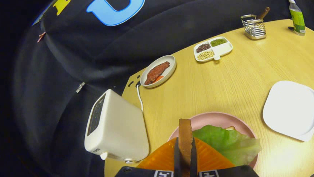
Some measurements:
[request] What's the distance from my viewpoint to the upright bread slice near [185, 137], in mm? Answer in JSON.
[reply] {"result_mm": 120}
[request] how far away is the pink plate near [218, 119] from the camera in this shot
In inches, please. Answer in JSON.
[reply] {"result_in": 9.2}
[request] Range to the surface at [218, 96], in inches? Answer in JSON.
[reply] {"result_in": 11.4}
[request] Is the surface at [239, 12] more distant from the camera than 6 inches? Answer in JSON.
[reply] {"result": true}
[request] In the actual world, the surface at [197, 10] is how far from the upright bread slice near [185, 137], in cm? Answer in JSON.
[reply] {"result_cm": 61.1}
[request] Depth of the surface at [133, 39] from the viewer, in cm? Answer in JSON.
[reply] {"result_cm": 62.0}
